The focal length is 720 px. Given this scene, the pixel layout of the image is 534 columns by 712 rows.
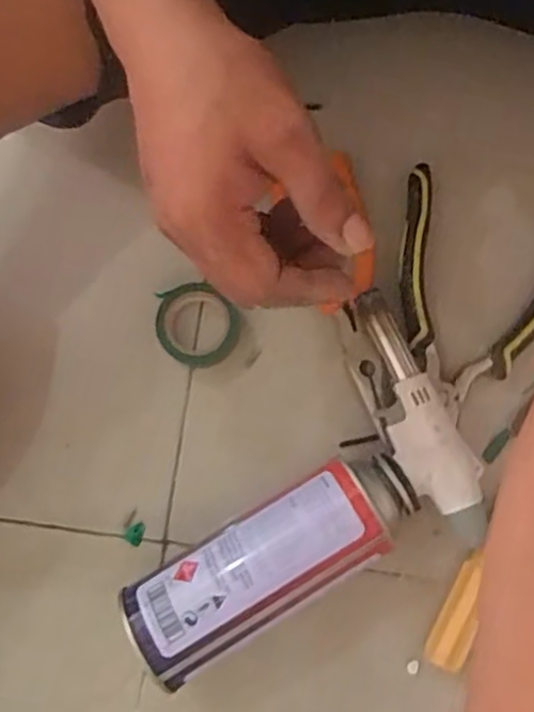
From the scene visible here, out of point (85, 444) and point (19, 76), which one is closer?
point (19, 76)

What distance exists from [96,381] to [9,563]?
0.130 meters

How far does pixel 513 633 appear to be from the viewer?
23.2cm

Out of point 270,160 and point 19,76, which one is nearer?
point 270,160

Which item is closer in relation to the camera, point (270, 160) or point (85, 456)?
point (270, 160)

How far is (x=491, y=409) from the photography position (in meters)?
0.497

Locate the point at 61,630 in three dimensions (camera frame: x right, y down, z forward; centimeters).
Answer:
(-13.3, 17.7, 48.3)

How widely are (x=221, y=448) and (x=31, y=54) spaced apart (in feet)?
0.885

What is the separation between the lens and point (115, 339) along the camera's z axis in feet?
1.692

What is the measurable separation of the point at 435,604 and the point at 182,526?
173 mm

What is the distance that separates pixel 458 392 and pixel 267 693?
0.230 meters

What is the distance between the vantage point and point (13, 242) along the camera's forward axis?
510mm

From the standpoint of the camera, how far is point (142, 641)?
0.423 metres

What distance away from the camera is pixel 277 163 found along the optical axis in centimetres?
29.8

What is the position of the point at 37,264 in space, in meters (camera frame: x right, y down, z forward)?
(-0.162, -0.066, 0.510)

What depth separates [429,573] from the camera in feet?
1.577

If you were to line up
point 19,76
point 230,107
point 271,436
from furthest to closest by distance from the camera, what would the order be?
point 271,436 > point 19,76 > point 230,107

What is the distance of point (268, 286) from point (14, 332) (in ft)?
0.829

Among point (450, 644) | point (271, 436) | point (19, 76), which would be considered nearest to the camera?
point (19, 76)

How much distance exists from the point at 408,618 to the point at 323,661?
6.2 cm

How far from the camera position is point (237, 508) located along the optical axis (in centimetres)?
49.2

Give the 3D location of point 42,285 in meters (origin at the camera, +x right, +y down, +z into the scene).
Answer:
(-0.158, -0.051, 0.509)

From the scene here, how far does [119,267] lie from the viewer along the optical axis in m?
0.524
